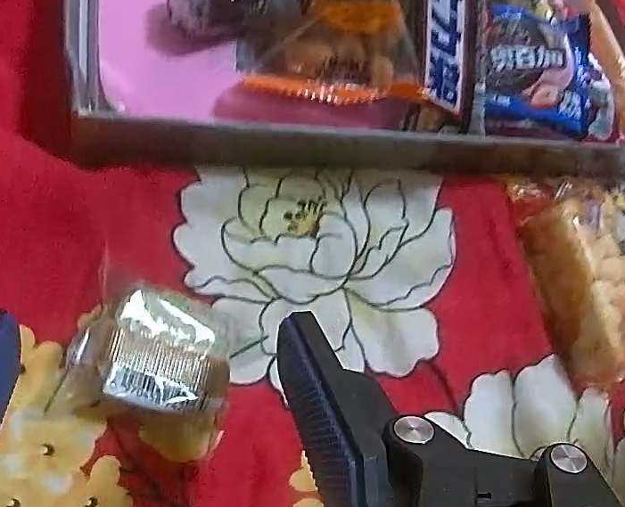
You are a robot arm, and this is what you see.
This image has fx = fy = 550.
farther of the spot at column 48, row 437 and the pink floor seen at column 134, row 0:
the pink floor seen at column 134, row 0
sensor-to-spot at column 51, row 233 distance:
14 cm
closer to camera (the spot at column 41, row 450 vs the spot at column 84, row 298):
the spot at column 41, row 450
the spot at column 249, row 446 distance to camera:
16 cm
the spot at column 281, row 395 camera depth:
17 cm
